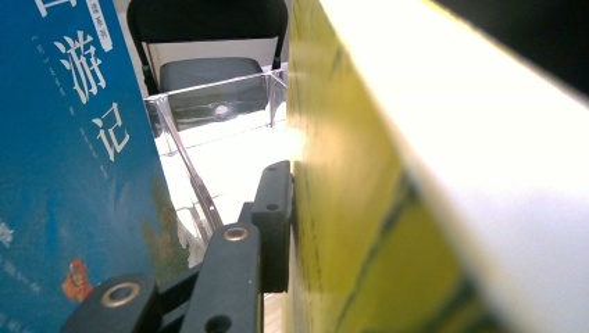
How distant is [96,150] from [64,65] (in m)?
0.037

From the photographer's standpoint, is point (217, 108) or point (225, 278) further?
point (217, 108)

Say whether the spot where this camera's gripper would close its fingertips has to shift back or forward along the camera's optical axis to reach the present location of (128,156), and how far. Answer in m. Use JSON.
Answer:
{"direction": "forward", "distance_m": 0.050}

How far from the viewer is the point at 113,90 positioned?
0.149 meters

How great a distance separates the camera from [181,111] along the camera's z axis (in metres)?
0.206

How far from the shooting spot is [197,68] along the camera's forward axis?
1.183 m

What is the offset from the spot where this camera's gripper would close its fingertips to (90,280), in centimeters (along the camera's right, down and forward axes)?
(-8.9, 3.7, 0.2)

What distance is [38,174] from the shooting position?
0.097m

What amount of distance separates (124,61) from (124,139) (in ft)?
0.134

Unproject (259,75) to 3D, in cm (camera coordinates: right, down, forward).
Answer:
(-2.6, -6.6, 21.7)

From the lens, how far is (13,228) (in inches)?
3.32

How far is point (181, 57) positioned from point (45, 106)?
1290 millimetres

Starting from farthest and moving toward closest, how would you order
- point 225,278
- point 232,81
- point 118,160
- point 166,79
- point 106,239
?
point 166,79 → point 232,81 → point 118,160 → point 106,239 → point 225,278

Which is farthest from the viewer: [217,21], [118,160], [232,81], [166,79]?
[166,79]

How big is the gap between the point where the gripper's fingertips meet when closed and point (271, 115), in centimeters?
13.5

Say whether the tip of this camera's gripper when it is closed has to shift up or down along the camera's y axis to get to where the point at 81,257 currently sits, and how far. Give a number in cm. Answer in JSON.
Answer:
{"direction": "down", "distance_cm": 2.7}

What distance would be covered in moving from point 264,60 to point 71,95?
1400 millimetres

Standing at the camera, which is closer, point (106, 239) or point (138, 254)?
point (106, 239)

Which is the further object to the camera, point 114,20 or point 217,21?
point 217,21

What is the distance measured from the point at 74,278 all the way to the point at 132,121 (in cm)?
9.1

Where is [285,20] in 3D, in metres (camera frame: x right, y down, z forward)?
(-0.029, -0.447, 0.915)

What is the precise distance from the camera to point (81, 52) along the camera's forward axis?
12.6 cm

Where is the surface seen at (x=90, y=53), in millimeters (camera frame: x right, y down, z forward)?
(-90, -50, 132)

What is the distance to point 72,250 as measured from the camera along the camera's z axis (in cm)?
10.9

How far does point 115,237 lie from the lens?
141mm

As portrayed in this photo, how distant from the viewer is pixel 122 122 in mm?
159

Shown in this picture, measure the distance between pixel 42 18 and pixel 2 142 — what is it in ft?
0.164
